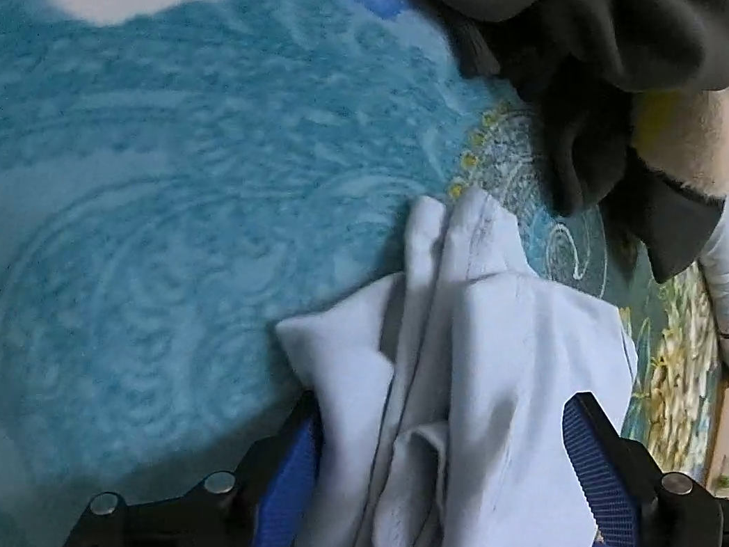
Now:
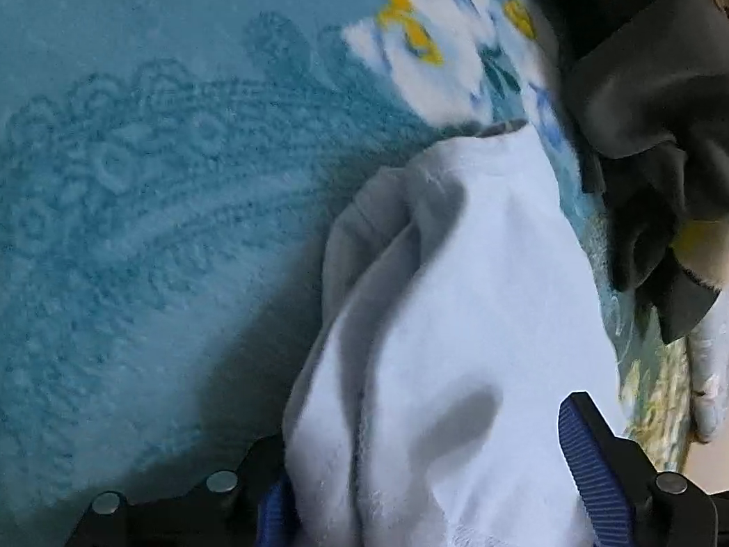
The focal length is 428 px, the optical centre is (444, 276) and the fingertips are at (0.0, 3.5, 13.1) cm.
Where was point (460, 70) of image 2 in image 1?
out of view
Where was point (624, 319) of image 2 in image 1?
[586, 255]
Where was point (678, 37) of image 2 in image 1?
out of view
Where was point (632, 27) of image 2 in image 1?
out of view
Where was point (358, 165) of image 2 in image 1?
out of view
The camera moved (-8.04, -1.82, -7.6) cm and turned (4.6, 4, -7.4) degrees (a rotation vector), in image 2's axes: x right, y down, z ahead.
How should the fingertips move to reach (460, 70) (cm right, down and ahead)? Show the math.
Same point in image 1: out of view, so can't triangulate
Depth by eye ≈ 15.7 cm
Right of the camera ≈ 0.6 cm
Down from the camera ≈ -8.2 cm
From the fingertips = (right, down, depth) - fingertips = (0.6, -8.2, 15.7) - (0.0, 3.5, 13.1) = (0.6, -11.7, 2.6) cm
Between the fingers? no
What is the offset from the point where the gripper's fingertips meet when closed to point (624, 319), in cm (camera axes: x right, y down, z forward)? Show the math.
Same point in image 1: (586, 255)
Lens distortion: too large to triangulate
Depth by eye ≈ 34.0 cm
Right of the camera ≈ 15.2 cm
Down from the camera ≈ 3.6 cm
From the fingertips = (right, down, depth) - fingertips = (15.2, 3.6, 34.0) - (0.0, 3.5, 13.1) = (15.2, 0.1, 20.9) cm
Between the fingers? no
